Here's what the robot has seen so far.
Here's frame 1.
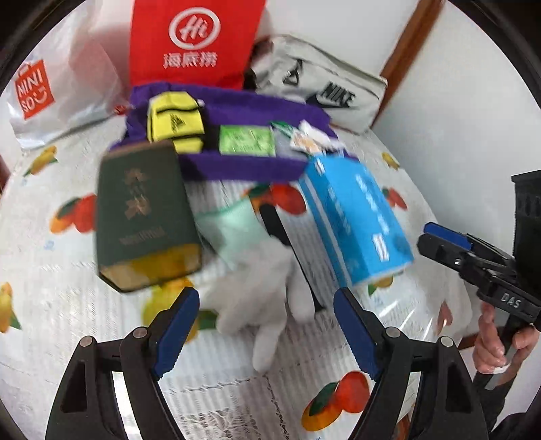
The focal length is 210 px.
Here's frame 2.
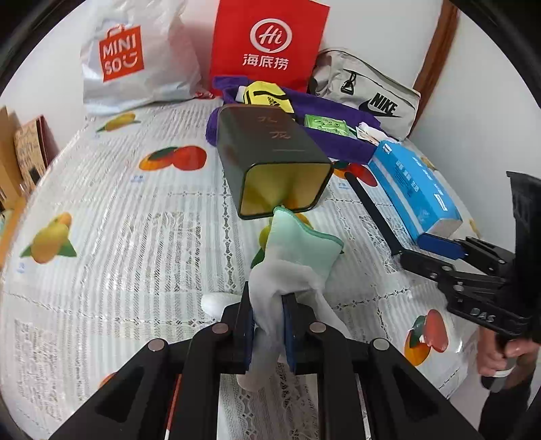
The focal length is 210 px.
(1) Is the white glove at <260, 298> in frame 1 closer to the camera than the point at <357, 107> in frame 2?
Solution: Yep
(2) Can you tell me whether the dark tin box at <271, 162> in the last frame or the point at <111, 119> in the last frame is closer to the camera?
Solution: The dark tin box at <271, 162> in the last frame
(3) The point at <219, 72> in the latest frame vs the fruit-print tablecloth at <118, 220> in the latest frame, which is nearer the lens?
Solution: The fruit-print tablecloth at <118, 220> in the latest frame
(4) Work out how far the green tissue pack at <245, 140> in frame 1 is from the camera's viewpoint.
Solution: About 24.5 cm
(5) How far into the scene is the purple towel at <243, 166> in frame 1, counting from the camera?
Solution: About 23.1 cm
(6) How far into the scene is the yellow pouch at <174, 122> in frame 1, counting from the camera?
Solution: About 20.9 cm
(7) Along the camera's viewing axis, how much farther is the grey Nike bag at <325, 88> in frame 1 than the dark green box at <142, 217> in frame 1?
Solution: About 21.9 cm
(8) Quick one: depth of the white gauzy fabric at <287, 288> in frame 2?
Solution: About 10.5 cm
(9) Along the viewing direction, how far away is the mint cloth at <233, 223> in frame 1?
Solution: About 21.5 cm
